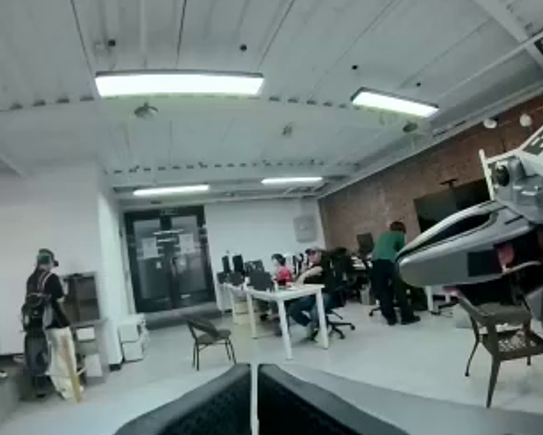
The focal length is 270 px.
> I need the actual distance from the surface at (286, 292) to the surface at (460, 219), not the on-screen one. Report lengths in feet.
Approx. 9 ft.
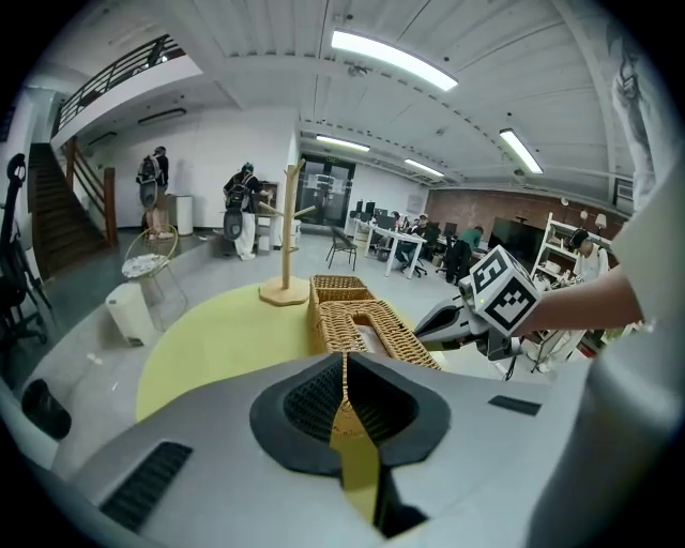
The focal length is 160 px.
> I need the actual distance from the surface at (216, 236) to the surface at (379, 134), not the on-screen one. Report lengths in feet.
Approx. 13 ft.
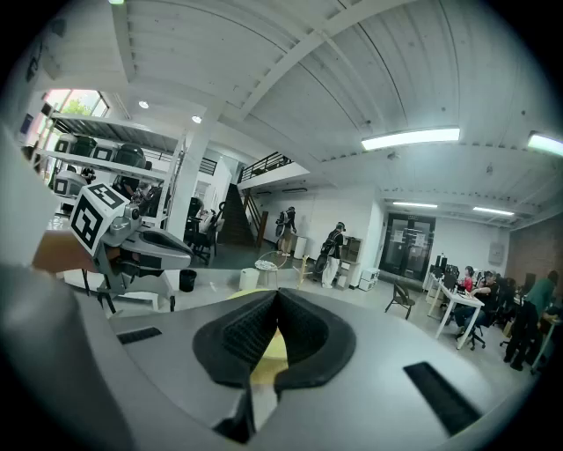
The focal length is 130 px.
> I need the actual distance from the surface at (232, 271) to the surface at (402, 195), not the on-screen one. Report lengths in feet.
Approx. 15 ft.
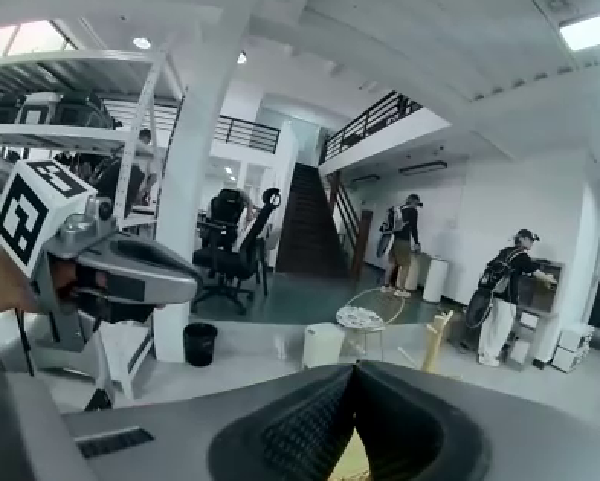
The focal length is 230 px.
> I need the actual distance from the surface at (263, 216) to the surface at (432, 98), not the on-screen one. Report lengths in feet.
Approx. 7 ft.
